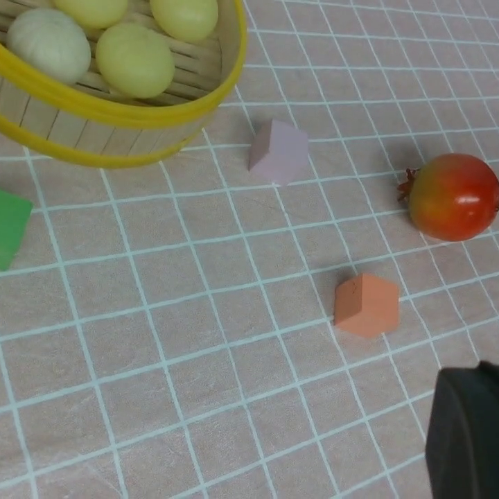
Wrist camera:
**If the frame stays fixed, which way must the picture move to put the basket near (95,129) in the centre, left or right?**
right

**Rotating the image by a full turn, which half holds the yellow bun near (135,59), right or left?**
left

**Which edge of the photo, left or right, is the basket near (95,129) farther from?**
right

